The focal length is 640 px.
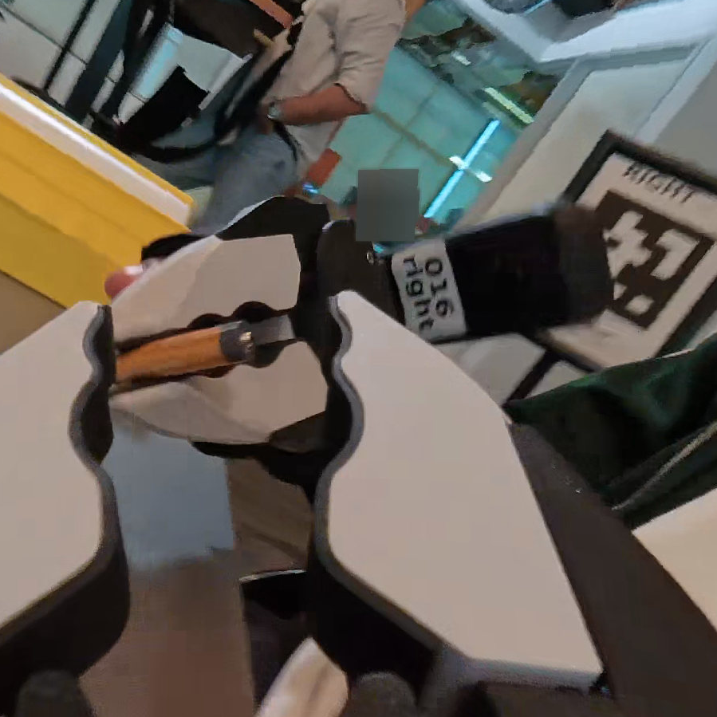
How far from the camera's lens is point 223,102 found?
198.0 centimetres

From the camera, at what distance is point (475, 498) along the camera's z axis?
0.278ft

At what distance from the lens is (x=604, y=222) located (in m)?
1.010

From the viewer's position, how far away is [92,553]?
0.068 m

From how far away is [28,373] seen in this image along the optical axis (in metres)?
0.093

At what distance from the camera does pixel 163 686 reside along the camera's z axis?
0.216 m

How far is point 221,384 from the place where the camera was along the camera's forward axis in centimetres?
18.4
